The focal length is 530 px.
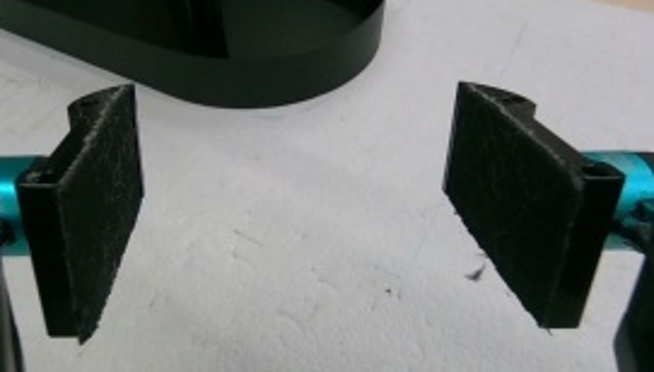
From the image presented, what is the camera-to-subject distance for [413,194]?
0.226 m

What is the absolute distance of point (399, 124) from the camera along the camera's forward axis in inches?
10.12

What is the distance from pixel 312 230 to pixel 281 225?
0.041 ft

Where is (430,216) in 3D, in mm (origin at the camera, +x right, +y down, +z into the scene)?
(40, 12, 218)

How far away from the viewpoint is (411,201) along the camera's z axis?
223 millimetres

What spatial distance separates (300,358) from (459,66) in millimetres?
186

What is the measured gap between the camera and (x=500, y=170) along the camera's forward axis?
0.100m

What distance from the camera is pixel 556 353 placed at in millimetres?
182

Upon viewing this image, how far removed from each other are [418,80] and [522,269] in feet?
0.655

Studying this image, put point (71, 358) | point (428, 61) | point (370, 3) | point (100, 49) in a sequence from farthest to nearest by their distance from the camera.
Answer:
point (370, 3) → point (428, 61) → point (100, 49) → point (71, 358)

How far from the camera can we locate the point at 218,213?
21.3 centimetres

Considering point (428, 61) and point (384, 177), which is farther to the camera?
point (428, 61)

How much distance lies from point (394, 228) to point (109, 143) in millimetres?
142

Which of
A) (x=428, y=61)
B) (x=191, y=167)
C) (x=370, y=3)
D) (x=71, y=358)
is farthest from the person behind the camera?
(x=370, y=3)

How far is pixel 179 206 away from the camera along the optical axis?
0.214m

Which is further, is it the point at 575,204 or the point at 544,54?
the point at 544,54

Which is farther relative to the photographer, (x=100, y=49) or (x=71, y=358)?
(x=100, y=49)

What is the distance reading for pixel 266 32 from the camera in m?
0.311

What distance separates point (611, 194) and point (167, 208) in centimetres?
17.0

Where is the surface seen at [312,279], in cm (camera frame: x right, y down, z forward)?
(-0.6, 3.4, 19.5)

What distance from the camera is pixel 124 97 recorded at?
9.4 cm

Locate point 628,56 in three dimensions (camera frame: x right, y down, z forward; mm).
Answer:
(162, -71, 304)

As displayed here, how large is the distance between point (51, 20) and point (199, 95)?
0.337 feet
